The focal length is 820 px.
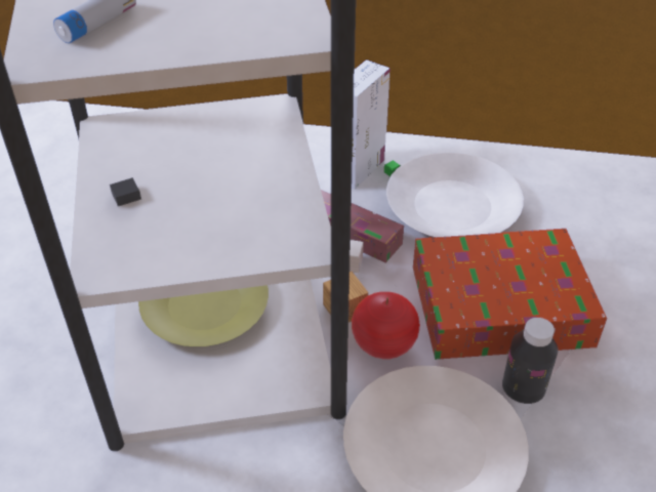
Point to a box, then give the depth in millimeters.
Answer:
(504, 291), 1007 millimeters

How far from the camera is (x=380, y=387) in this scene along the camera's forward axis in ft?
3.121

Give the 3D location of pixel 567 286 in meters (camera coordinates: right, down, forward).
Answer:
(0.290, 0.049, 1.013)

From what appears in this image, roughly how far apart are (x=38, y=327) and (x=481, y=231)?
1.990ft

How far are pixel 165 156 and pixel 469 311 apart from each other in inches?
15.69

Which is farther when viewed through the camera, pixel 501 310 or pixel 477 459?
pixel 501 310

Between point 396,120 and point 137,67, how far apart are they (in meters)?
2.360

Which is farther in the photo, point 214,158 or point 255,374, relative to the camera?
point 255,374

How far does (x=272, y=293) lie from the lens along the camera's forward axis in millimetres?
1057

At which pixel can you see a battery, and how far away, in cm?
(88, 17), 62.6 cm

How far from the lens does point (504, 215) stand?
1.168 m

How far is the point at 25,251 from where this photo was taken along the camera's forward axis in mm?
1138

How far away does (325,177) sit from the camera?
1.252m

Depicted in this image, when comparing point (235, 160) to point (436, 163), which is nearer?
point (235, 160)

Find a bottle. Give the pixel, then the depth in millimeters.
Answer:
[530,362], 906 millimeters

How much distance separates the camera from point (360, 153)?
119.7 centimetres

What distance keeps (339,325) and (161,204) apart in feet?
0.722

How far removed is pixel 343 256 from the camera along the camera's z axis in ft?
2.486

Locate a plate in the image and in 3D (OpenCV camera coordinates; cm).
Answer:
(435, 435), at (11.9, 21.0, 92.1)

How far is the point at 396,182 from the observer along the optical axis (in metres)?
1.211

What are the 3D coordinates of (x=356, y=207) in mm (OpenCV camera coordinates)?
(39, -54, 1146)
